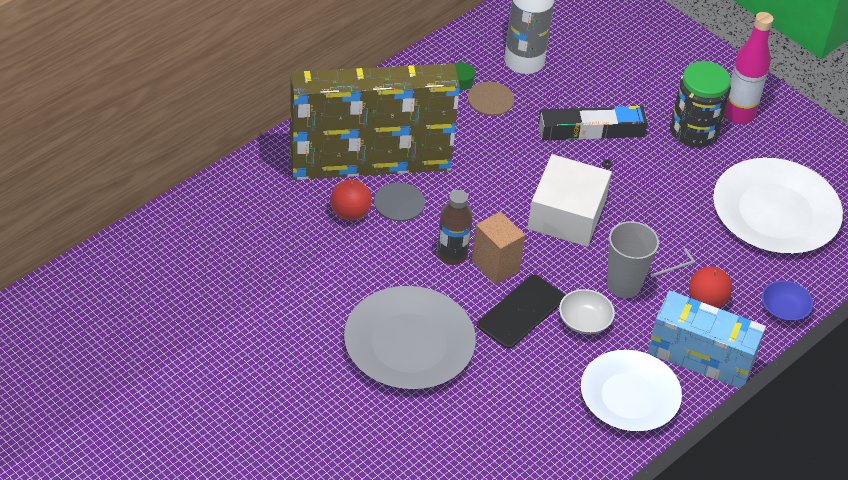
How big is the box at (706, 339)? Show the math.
Physical span ≈ 16.7 cm
Edges: (655, 320), (755, 358)
Span in the image = sqrt((755 - 655)^2 + (358 - 320)^2) = 107 px
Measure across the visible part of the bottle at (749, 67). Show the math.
Physical span ≈ 5.8 cm
Edges: (735, 63), (767, 72)
Span in the image = sqrt((767 - 735)^2 + (72 - 63)^2) = 33 px
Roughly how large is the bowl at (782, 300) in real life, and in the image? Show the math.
Physical span ≈ 8.2 cm
Edges: (762, 300), (812, 300)
Span in the image = 812 - 762 = 50 px
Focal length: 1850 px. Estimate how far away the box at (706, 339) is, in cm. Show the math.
Depth = focal length * physical span / span in the image = 1850 * 16.7 / 107 = 288.7 cm
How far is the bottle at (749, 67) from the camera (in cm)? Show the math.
Depth = focal length * physical span / span in the image = 1850 * 5.8 / 33 = 325.2 cm
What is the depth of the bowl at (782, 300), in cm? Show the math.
Depth = focal length * physical span / span in the image = 1850 * 8.2 / 50 = 303.4 cm
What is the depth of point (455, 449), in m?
2.842
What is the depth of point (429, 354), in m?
2.957
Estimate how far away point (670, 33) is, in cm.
351.3
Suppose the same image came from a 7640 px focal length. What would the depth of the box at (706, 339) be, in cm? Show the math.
Depth = focal length * physical span / span in the image = 7640 * 16.7 / 107 = 1192.4 cm
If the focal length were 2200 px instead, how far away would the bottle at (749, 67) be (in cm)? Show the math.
Depth = focal length * physical span / span in the image = 2200 * 5.8 / 33 = 386.7 cm
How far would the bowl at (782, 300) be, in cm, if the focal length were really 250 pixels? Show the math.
Depth = focal length * physical span / span in the image = 250 * 8.2 / 50 = 41.0 cm
